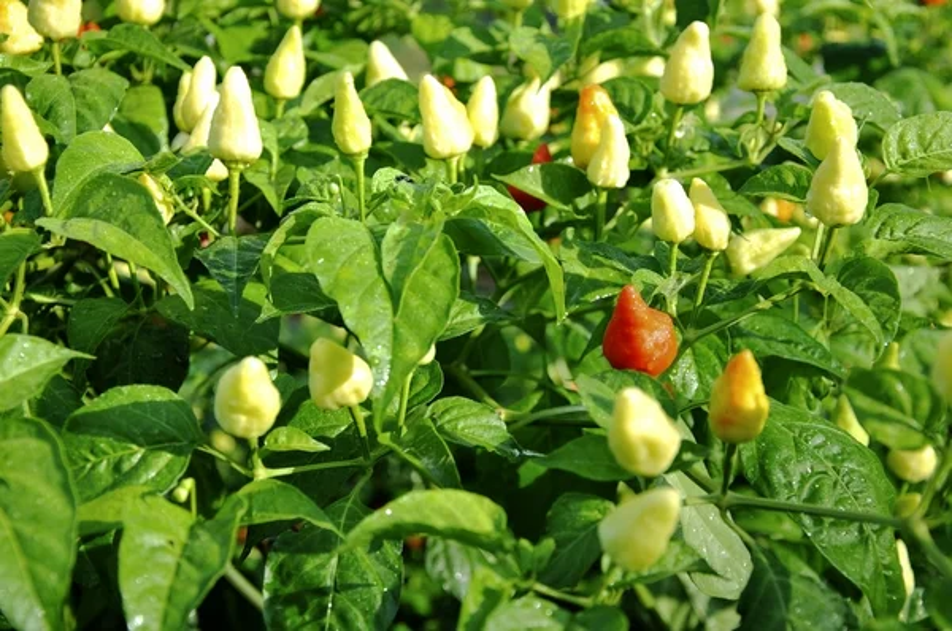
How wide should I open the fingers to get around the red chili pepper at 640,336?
roughly 0.018 m
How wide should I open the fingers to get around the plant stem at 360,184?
roughly 0.002 m
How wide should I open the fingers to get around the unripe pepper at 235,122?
roughly 0.012 m
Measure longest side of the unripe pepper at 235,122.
I make the unripe pepper at 235,122 about 0.025 m.
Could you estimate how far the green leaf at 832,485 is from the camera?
About 0.497 m.
